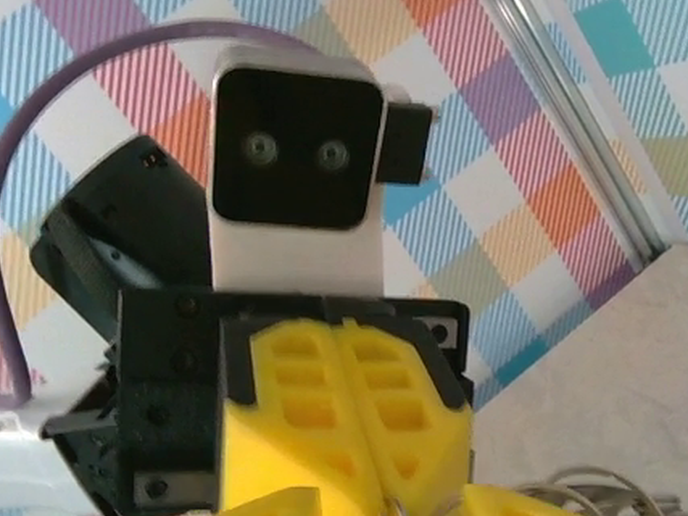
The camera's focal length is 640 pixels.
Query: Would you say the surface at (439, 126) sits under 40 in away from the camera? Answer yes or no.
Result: yes
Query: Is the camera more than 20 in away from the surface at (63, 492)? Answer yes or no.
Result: no
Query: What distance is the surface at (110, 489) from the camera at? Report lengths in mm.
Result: 277 mm
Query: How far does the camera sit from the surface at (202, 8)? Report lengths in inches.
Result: 28.8 in
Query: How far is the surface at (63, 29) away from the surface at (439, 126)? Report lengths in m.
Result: 0.444 m
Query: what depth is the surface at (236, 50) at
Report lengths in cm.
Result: 15.5 cm
